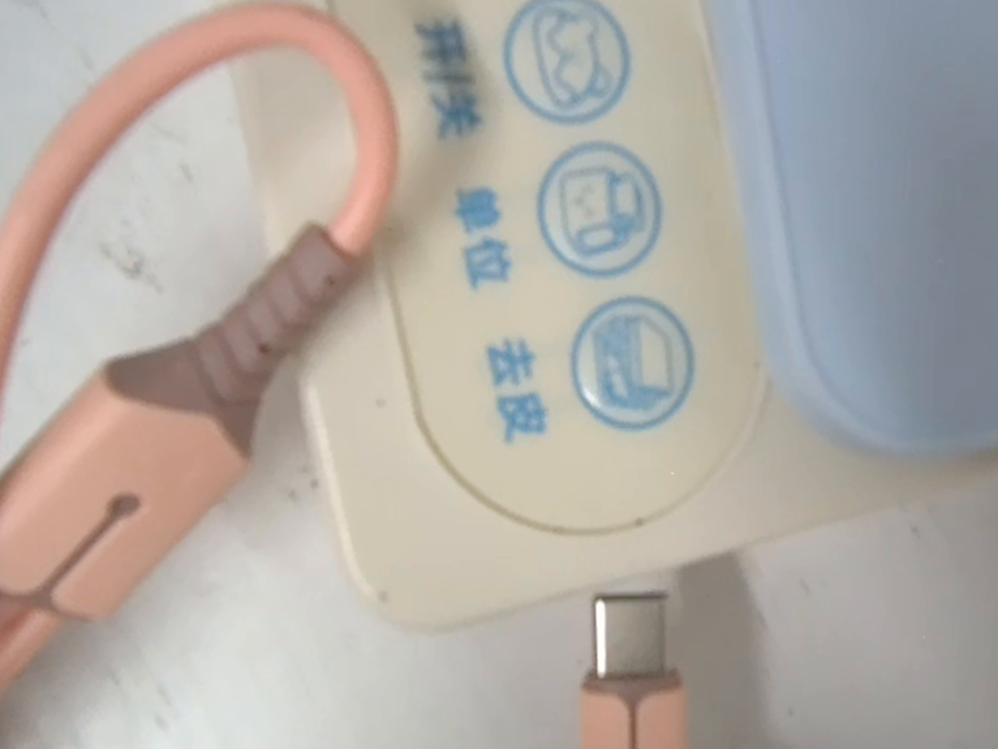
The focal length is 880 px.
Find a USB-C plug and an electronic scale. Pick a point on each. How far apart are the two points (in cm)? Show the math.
USB-C plug: pixel (631, 698), depth ≈ 8.5 cm
Electronic scale: pixel (547, 266), depth ≈ 9.3 cm
Difference in the image plane ≈ 4.1 cm
Depth difference = 9.3 - 8.5 = 0.8 cm
Distance = √(difference in the image plane² + depth difference²) = √(4.1² + 0.8²) = 4.2 cm
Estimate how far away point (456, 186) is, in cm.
9.1
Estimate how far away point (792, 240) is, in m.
0.09
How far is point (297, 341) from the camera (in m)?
0.08
